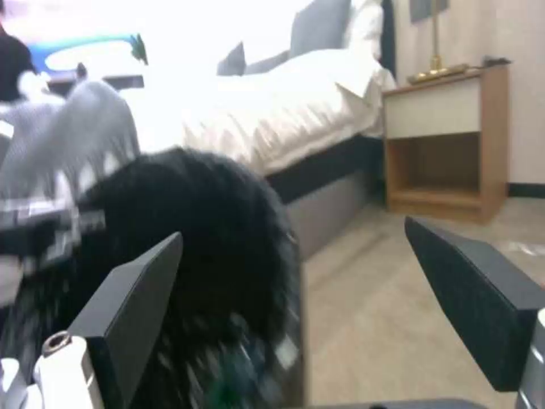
Estimate how far from the lens the spot at pixel (43,189) is.
Answer: Roughly 56.0cm
Would you say the spot at pixel (82,218) lies more than 20cm from where the camera is? Write 1 for yes and 0 for no.
Answer: 1
If I'm looking through this camera, how far away is the spot at pixel (335,252)?
Answer: Roughly 112.2cm
How far apart, point to point, are the spot at pixel (141,164) and the spot at pixel (505,21)?
Answer: Roughly 149.3cm
How far does the camera sit from the spot at pixel (141,164)?
Answer: Roughly 32.2cm
which is nearer, the spot at pixel (503,79) or the spot at pixel (209,116)
Answer: The spot at pixel (209,116)
What's the spatial distance between the spot at pixel (43,189) and the spot at pixel (503,79)?
Answer: Roughly 154.4cm
